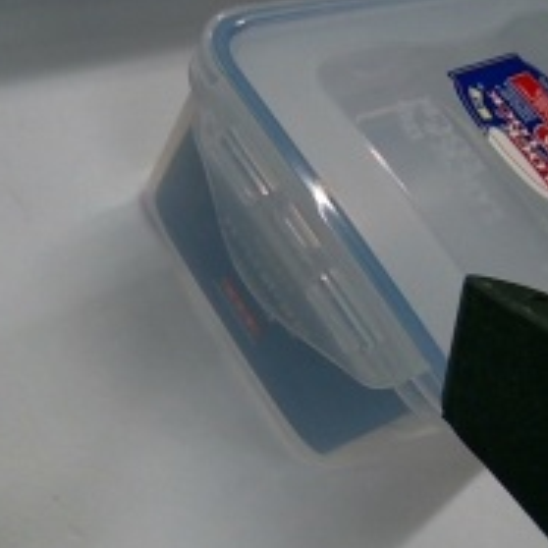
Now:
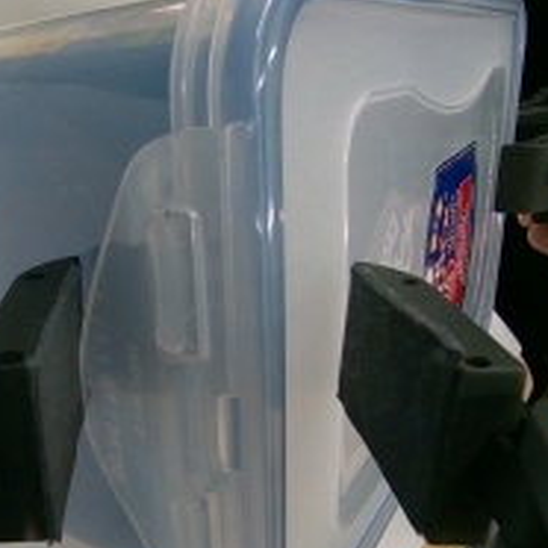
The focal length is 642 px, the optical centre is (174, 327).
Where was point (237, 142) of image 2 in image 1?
moved
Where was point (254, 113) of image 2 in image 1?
moved
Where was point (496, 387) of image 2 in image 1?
on the gripper
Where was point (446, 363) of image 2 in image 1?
on the gripper
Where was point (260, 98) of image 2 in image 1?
moved
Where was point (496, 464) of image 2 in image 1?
on the gripper
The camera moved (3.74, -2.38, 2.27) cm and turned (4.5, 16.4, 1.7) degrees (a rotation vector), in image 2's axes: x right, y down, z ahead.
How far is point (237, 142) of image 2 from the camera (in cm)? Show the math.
Same point in image 1: it moved, so can't triangulate
Depth ~ 9.1 cm
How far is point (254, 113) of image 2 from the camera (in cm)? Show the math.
Same point in image 1: it moved, so can't triangulate
Depth ~ 9.1 cm
